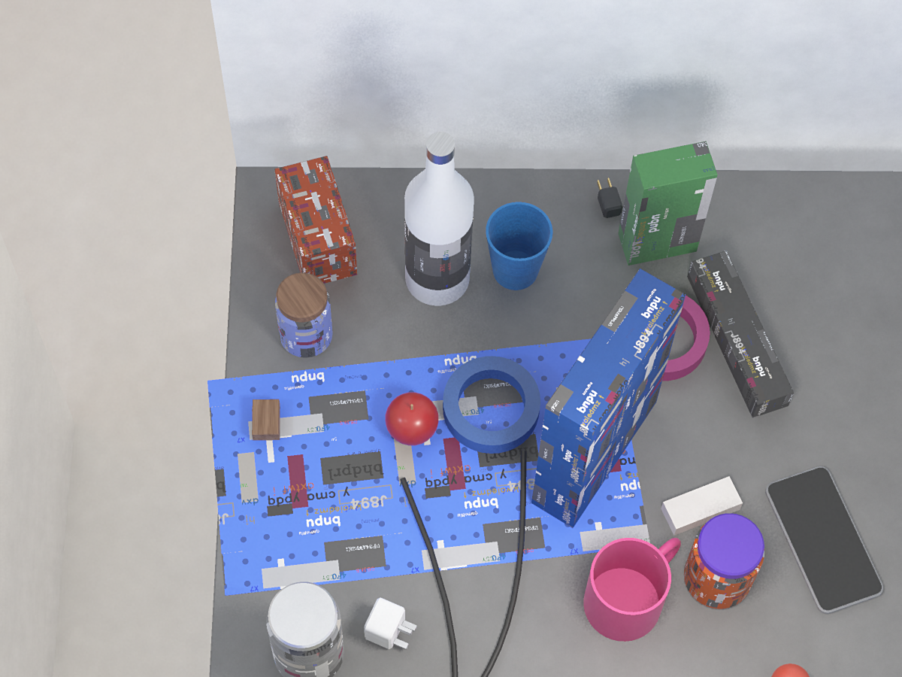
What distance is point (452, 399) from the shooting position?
7.383ft

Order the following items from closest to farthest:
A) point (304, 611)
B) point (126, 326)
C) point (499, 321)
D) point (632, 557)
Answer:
point (304, 611)
point (632, 557)
point (499, 321)
point (126, 326)

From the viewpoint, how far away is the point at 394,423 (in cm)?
221.3

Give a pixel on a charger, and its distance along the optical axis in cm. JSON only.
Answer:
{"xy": [387, 624], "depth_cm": 211.6}

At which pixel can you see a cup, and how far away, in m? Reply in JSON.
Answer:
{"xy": [518, 244], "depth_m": 2.345}

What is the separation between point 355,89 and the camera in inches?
93.04

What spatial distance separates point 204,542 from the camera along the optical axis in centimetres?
306.1

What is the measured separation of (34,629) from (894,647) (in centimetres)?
126.4

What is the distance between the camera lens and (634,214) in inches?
89.10

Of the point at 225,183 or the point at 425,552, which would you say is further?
the point at 225,183

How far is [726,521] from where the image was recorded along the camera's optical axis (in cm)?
210.0

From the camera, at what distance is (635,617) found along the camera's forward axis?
2.082 meters

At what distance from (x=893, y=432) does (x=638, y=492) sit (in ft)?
0.995

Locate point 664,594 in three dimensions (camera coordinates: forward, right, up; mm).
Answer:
(2082, 223, -268)

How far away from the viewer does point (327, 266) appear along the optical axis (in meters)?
2.302

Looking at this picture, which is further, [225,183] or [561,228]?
[225,183]

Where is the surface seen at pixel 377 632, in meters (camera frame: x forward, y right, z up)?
(2.114, -0.078, -0.313)

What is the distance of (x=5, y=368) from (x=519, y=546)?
31.72 inches

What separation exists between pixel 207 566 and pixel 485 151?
904mm
